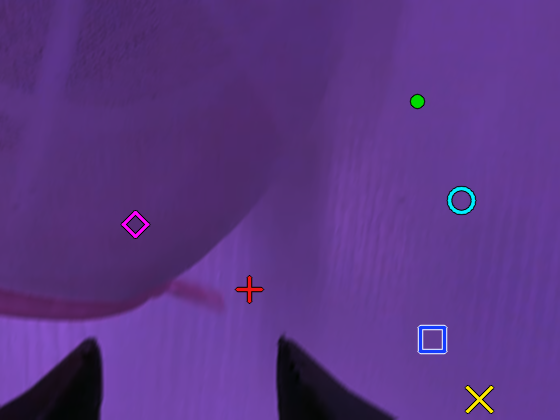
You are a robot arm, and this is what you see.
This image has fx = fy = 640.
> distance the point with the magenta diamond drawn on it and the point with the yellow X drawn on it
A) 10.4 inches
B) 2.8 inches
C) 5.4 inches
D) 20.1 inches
C) 5.4 inches
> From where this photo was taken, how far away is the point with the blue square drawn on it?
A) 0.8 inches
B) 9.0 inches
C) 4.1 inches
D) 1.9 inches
B) 9.0 inches
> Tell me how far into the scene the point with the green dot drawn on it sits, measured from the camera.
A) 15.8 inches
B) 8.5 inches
B) 8.5 inches
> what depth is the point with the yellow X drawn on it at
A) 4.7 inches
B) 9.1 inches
B) 9.1 inches
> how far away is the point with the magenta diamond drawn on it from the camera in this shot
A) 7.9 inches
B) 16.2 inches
A) 7.9 inches
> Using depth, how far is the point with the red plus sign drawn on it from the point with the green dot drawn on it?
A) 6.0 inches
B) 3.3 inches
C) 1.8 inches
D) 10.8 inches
B) 3.3 inches
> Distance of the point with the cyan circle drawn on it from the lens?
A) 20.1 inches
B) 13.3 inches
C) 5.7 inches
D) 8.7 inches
D) 8.7 inches
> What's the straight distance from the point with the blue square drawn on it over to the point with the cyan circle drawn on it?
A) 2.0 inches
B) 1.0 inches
A) 2.0 inches
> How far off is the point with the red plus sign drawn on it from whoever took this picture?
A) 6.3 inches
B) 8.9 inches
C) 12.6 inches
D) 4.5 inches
B) 8.9 inches
